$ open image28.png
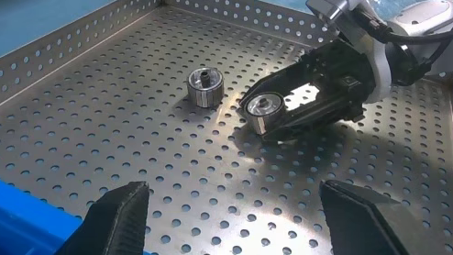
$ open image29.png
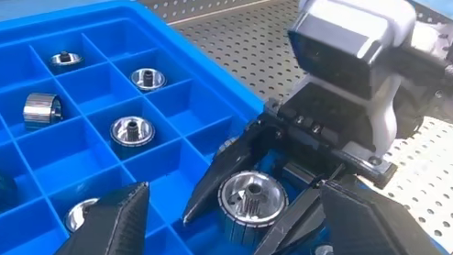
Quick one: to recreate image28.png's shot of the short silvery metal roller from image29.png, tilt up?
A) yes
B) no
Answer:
B)
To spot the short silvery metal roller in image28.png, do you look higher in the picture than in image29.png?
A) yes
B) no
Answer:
A)
